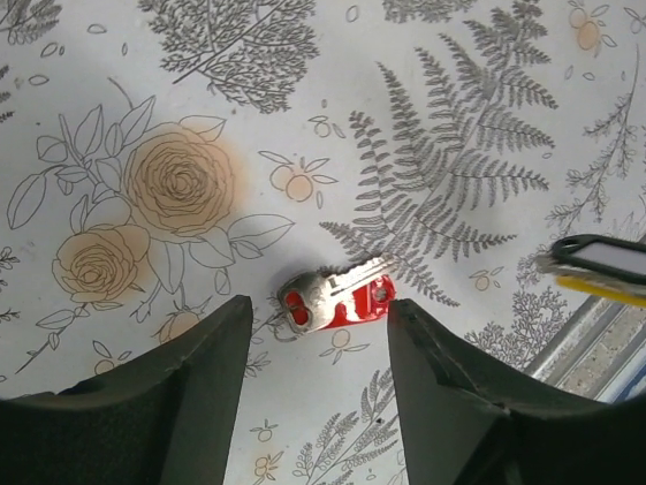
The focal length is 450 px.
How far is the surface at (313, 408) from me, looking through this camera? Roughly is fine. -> 193 mm
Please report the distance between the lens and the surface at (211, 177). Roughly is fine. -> 165 mm
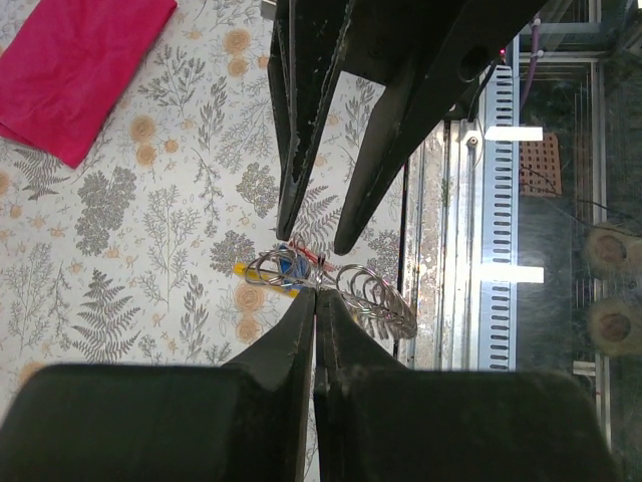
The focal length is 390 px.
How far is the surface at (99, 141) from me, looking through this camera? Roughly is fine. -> 554 mm
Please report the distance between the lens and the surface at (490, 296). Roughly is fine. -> 445 mm
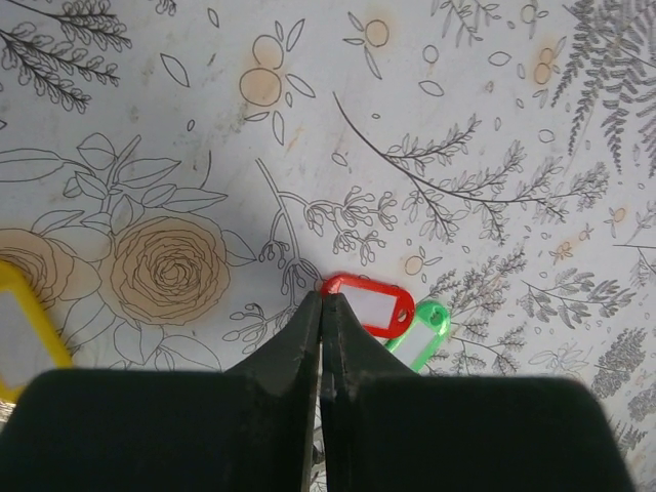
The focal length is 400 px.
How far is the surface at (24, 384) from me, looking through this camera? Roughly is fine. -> 119 mm
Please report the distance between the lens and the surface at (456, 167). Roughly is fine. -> 160 mm
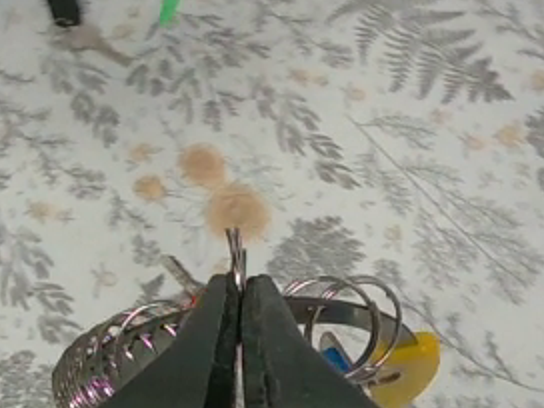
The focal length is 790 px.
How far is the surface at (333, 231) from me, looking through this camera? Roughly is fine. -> 504 mm
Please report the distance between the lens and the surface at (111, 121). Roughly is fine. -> 518 mm
